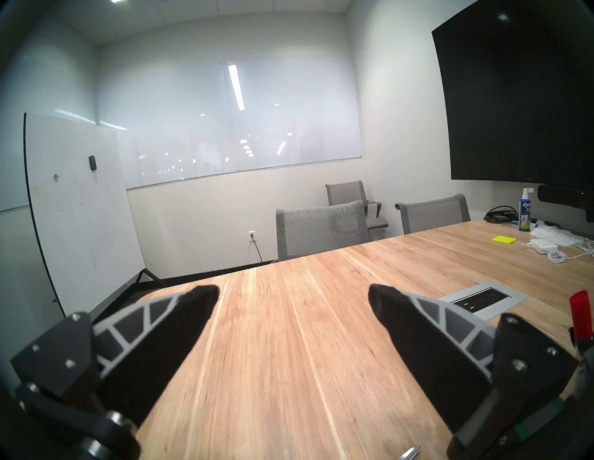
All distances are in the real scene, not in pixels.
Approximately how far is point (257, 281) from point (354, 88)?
2.641 meters

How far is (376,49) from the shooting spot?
1.914 m

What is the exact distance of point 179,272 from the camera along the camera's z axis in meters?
2.561

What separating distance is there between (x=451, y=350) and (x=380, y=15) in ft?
8.672

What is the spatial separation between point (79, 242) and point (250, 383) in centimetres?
191.2

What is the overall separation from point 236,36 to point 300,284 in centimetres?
280.6

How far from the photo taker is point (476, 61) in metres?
0.905

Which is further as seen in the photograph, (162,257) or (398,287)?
(162,257)

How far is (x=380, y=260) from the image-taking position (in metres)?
0.782

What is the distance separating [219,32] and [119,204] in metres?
2.132

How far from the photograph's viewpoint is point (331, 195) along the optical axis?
2.523 m

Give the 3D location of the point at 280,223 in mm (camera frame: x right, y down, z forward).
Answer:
(-72, -28, 1141)

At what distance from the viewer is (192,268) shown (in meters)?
2.580

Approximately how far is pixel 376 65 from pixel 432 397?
2.621m

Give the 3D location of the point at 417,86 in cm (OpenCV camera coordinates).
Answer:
(92.8, -108.8, 154.8)

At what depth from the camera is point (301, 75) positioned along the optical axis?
7.775 ft

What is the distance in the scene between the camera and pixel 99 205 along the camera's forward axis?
1728 millimetres

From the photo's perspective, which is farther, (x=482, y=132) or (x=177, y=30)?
(x=177, y=30)

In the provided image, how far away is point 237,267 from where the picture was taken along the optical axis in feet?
8.720

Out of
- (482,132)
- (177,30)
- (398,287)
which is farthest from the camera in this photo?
(177,30)

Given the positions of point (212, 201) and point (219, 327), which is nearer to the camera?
point (219, 327)

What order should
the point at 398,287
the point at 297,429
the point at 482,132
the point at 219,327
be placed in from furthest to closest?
the point at 482,132 > the point at 398,287 > the point at 219,327 > the point at 297,429

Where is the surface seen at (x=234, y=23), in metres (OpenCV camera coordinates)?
(-0.673, -2.283, 2.138)
